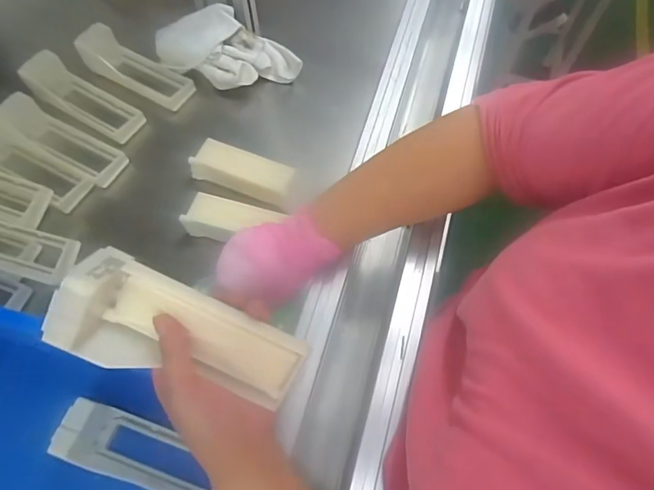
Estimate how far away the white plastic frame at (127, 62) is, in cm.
66.4
